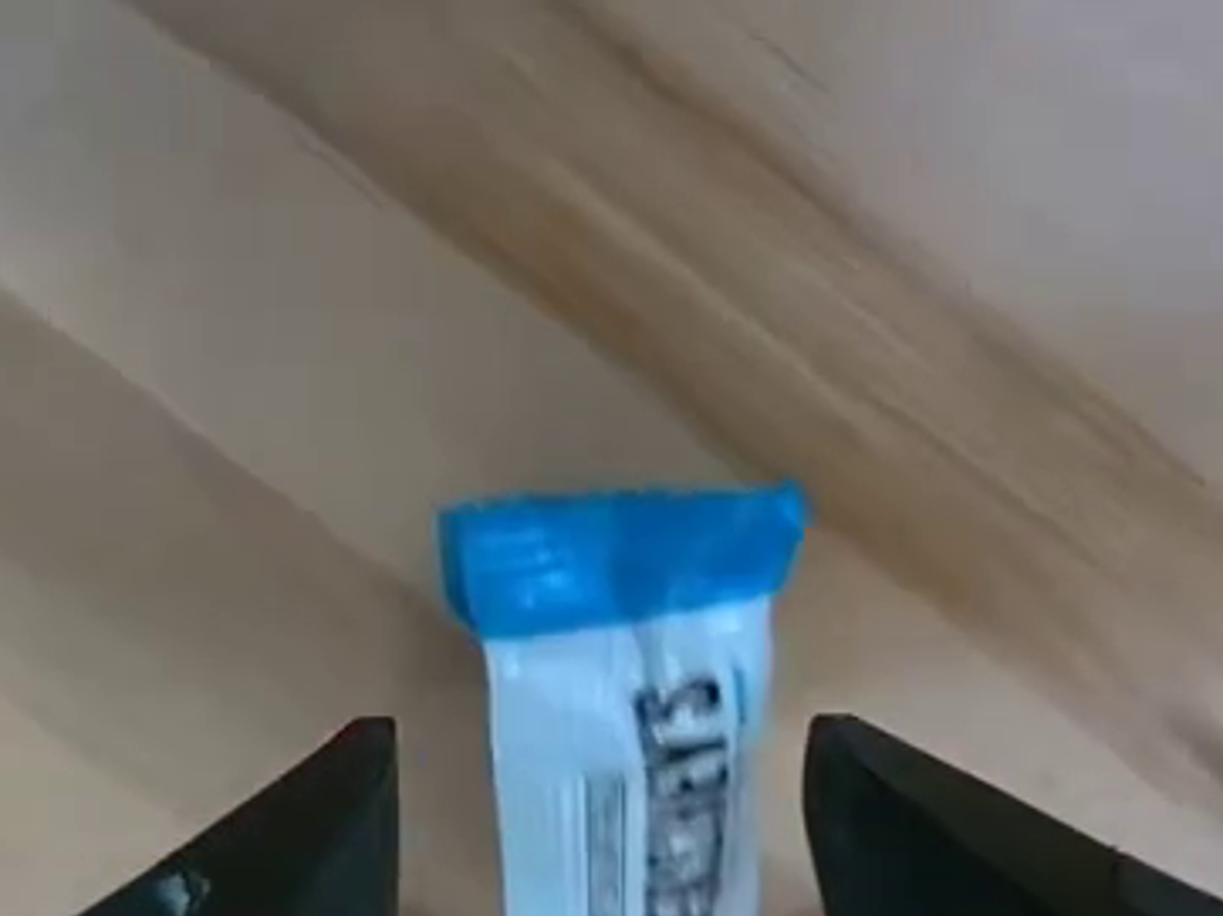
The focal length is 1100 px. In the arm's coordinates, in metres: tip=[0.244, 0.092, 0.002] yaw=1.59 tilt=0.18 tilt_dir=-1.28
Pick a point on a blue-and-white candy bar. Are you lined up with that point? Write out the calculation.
Blue-and-white candy bar: at (626, 846)
Where the gripper would land: (635, 772)
Offset right in the image ≈ 0.000 m
Offset up in the image ≈ -0.001 m
Image right, in the arm's axes = (cos(yaw), sin(yaw)) = (cos(1.59), sin(1.59)) = (-0.019, 1.000)
Image up, in the arm's axes = (-sin(yaw), cos(yaw)) = (-1.000, -0.019)
Move = offset right × image right + offset up × image up = 0.000 × (-0.019, 1.000) + (-0.001) × (-1.000, -0.019) = (0.001, 0.000) m
Target = tip + move = (0.244, 0.092) + (0.001, 0.000) = (0.245, 0.092) m
Length of the move = √(0.001² + 0.000²) = 0.001 m
Lined up (within 0.02 m)? 0.001 < 0.02, so yes
